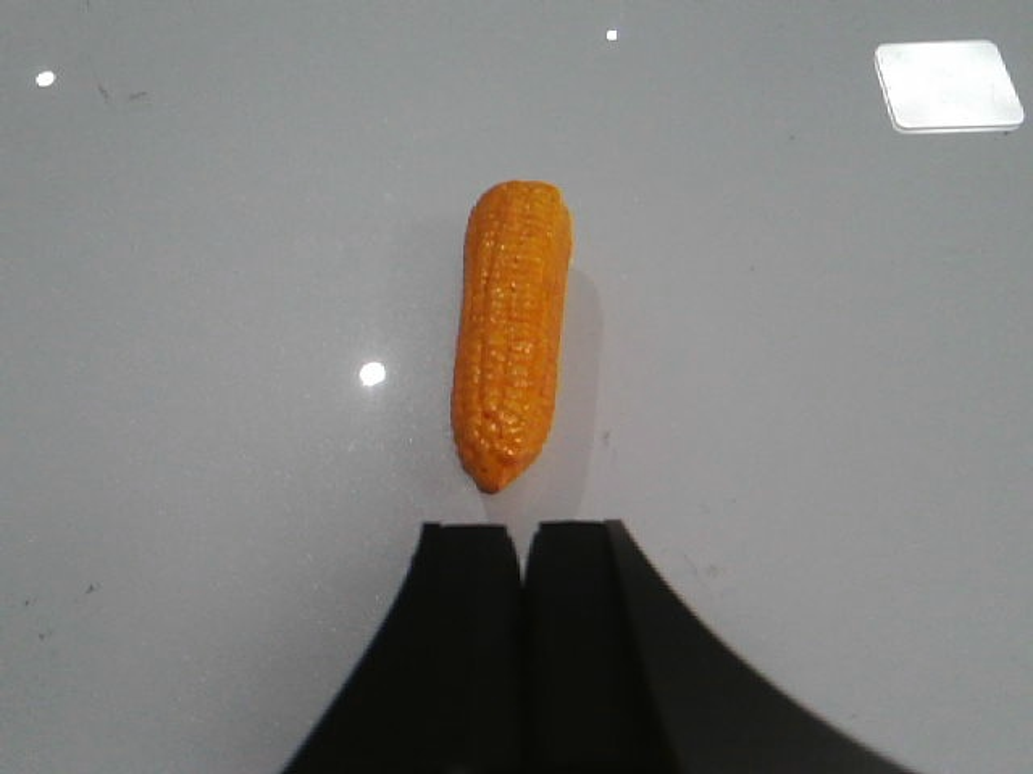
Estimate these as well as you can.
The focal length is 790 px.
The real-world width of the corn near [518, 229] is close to 4cm.
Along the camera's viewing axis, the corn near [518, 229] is 31cm out.
